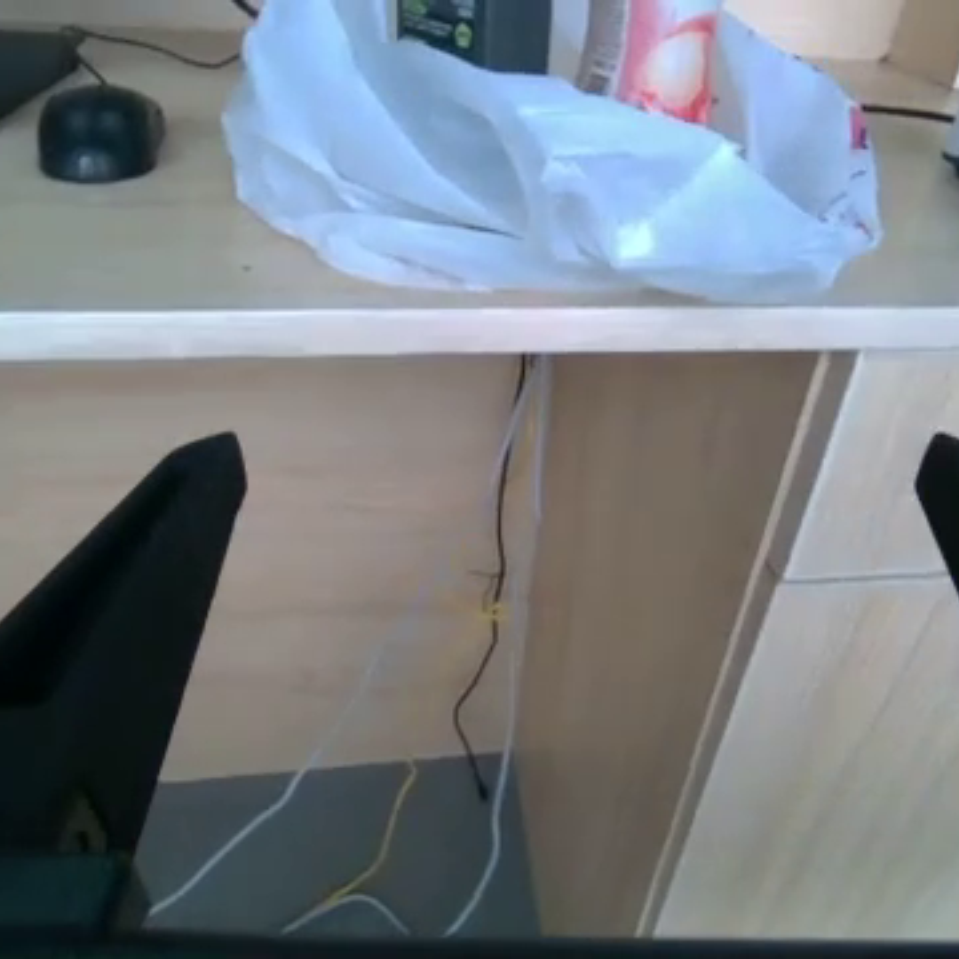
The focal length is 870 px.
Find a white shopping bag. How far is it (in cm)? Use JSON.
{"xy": [462, 177], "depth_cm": 29.0}
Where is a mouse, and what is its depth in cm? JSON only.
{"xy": [102, 121], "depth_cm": 38.3}
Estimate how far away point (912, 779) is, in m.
0.563
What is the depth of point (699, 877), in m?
0.589
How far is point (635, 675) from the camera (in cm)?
62.6
